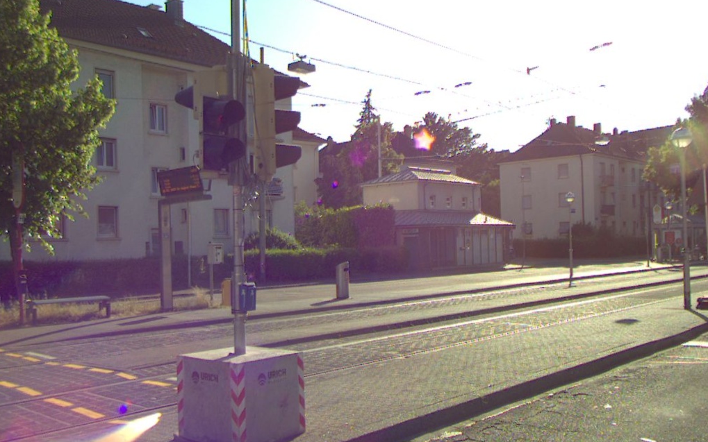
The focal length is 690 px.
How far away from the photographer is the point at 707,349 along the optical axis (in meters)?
9.93

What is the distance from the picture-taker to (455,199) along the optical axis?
1843 inches

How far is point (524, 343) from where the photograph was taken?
383 inches

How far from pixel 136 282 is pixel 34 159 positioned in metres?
11.5

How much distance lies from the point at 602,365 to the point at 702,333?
395 centimetres

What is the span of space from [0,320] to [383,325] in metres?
7.99

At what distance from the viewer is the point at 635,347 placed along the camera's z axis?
975 cm

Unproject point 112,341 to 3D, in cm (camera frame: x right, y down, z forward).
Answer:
(-424, 205, 1169)

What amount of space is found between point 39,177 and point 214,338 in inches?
239

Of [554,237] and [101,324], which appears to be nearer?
[101,324]

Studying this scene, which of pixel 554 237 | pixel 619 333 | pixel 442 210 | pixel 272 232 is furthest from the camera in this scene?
pixel 554 237

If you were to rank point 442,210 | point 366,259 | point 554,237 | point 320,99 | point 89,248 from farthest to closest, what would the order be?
point 554,237 > point 442,210 > point 366,259 > point 89,248 > point 320,99

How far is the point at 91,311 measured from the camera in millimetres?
15228

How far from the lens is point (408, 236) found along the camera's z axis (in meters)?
42.4

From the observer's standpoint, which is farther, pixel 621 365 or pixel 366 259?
pixel 366 259

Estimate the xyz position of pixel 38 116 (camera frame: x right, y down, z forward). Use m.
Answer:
(-6.32, -2.02, 13.25)

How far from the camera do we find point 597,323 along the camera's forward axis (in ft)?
40.2

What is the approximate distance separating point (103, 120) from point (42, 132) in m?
1.67

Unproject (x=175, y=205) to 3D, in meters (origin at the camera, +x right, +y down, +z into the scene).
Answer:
(-8.58, -0.71, 32.37)

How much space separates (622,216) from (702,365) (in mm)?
72721

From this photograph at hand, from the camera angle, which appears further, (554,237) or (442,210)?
(554,237)

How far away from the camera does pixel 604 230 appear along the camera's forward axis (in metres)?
64.2

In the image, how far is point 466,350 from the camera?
938 cm
